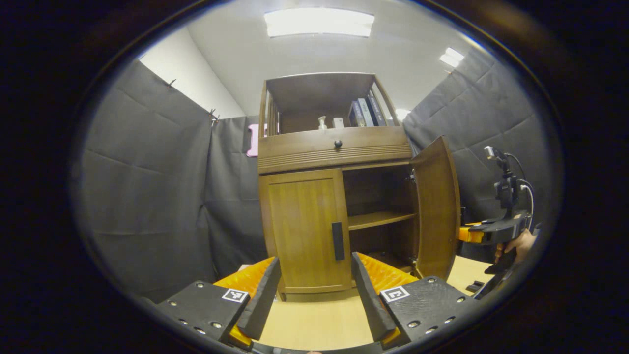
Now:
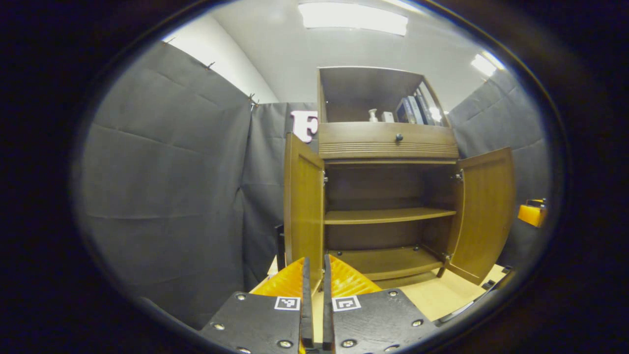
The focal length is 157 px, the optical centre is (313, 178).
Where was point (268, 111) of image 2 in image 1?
[227, 126]
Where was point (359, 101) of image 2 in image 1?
[314, 108]
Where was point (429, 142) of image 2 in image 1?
[376, 144]
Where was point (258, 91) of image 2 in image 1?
[222, 105]
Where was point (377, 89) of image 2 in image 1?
[329, 95]
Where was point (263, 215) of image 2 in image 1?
[228, 230]
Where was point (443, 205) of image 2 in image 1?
[403, 208]
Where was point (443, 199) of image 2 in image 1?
[402, 202]
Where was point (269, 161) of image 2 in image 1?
[228, 176]
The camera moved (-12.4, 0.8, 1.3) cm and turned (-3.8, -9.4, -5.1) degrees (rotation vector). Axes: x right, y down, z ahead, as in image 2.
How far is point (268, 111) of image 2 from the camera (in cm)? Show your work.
Match in image 1: (227, 126)
Lens distortion: too large to triangulate
Depth by eye ≈ 130.5 cm
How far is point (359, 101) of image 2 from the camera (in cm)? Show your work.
Match in image 1: (314, 108)
Lens distortion: too large to triangulate
Depth by eye ≈ 94.5 cm
